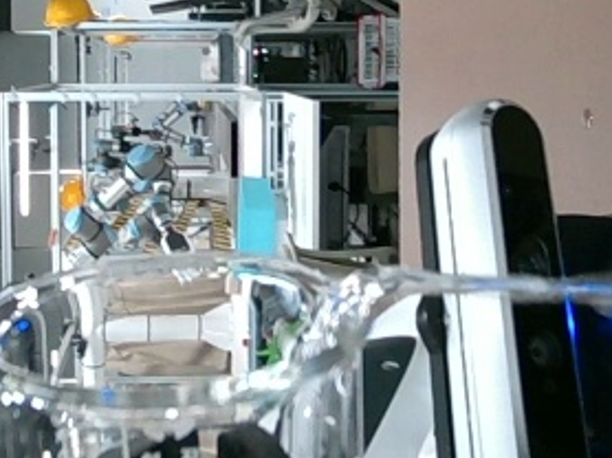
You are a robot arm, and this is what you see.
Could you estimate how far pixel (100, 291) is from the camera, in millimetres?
~136 millimetres
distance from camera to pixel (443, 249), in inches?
~9.5 inches
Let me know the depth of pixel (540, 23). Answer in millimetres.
~826 millimetres
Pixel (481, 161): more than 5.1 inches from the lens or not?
Yep
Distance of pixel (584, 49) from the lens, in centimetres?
~74.4 centimetres
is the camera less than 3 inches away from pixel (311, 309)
Nope
